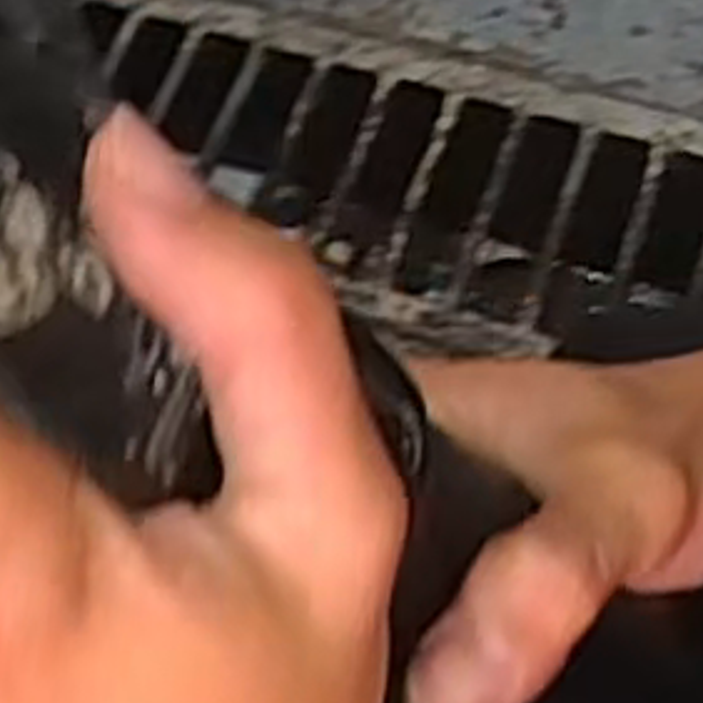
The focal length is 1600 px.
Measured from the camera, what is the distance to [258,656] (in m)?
0.210

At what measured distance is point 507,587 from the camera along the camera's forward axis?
0.880ft

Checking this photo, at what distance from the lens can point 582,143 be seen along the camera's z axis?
3.619 feet

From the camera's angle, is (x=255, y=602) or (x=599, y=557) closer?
(x=255, y=602)

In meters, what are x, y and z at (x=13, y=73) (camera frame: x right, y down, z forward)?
(-0.048, -0.039, 0.229)

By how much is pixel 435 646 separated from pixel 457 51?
2.977 feet

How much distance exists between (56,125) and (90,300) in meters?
0.027

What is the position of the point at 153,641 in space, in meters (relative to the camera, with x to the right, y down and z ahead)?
(-0.023, 0.035, 0.201)

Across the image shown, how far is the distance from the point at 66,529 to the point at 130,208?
4.2 centimetres

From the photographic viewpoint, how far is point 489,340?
41.32 inches

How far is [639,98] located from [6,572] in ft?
3.161

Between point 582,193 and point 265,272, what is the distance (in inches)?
36.28

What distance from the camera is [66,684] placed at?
0.643 feet

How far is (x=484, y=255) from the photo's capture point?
4.178ft

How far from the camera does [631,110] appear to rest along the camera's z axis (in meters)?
1.099

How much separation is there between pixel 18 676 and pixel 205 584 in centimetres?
2.5

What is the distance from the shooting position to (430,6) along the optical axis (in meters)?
1.150

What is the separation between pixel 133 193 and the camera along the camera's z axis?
21.0 centimetres

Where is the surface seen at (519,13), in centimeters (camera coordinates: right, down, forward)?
(12.1, -24.4, 113.8)
